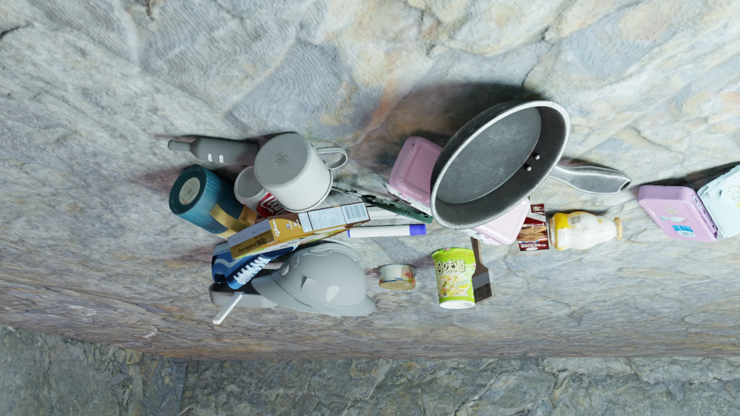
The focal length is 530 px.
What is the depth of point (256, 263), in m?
1.00
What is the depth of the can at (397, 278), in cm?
121.4
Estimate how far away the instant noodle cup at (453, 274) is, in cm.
109.0
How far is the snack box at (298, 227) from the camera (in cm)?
76.9
